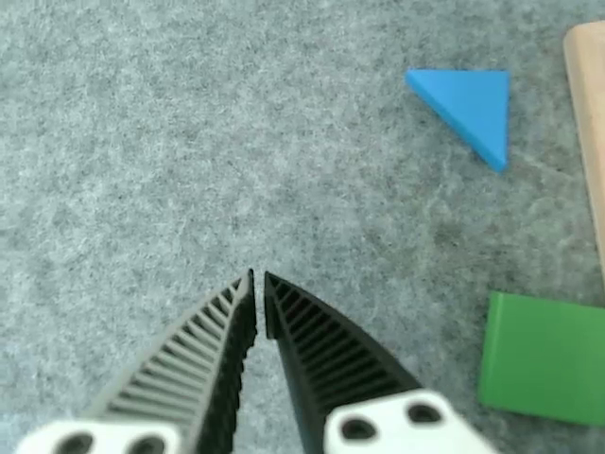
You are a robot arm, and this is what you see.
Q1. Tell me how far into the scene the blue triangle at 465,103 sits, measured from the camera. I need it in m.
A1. 0.147 m.

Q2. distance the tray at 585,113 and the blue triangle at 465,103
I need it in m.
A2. 0.040 m.

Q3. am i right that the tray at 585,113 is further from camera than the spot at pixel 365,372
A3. Yes.

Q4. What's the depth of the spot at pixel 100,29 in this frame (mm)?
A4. 189 mm.

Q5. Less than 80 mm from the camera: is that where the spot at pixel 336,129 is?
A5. No.

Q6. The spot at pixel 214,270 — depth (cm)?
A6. 16.2 cm.

